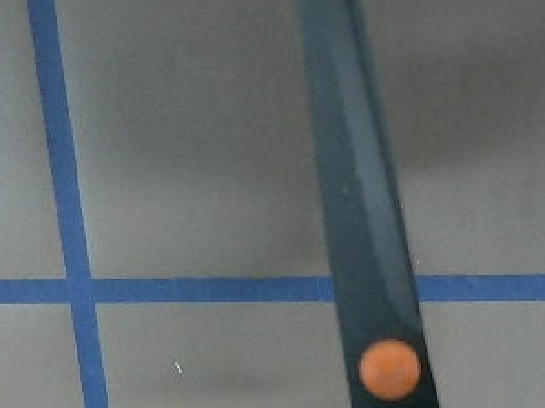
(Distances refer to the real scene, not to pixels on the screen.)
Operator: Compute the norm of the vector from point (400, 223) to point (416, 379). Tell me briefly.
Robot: Around 26 millimeters, point to point.
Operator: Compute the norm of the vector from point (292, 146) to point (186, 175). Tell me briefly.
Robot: Around 40 millimeters, point to point.
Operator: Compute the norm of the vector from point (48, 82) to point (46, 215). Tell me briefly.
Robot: Around 48 millimeters, point to point.
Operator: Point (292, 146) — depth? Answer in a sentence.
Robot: The camera is 300 millimeters from point (292, 146).
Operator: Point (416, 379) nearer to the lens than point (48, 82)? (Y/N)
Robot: Y
